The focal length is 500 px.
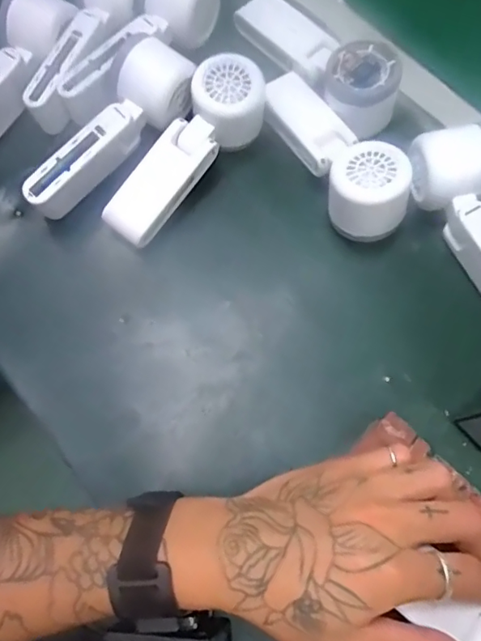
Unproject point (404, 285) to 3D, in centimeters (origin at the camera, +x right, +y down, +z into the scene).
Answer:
(12.7, -2.7, 38.2)

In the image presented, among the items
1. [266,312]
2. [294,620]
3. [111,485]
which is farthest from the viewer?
[266,312]

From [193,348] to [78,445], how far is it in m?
0.107

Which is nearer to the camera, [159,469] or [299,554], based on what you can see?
[299,554]

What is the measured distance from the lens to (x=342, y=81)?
384mm

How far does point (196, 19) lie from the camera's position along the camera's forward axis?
0.423 metres

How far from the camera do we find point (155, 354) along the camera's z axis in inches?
14.59

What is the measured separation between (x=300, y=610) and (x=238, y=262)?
0.244 meters

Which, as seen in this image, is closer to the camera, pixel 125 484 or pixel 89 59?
pixel 125 484

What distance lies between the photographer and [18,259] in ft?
1.269

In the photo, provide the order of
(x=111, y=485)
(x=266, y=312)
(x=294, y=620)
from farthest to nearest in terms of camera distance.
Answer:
1. (x=266, y=312)
2. (x=111, y=485)
3. (x=294, y=620)

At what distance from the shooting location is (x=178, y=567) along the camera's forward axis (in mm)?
258

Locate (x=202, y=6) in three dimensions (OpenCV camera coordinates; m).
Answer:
(-0.032, -0.267, 0.420)

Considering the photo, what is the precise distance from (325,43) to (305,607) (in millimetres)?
410

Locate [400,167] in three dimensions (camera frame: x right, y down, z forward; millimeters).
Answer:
(113, -108, 351)

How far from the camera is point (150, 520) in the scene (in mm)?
277

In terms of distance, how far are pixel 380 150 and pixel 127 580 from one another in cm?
32.2

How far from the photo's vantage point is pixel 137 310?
382 mm

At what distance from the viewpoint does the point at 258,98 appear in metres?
0.385

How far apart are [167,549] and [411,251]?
0.279m

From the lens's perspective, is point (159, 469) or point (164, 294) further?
point (164, 294)

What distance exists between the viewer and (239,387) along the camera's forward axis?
0.360m

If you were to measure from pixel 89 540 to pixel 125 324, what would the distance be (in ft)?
0.517
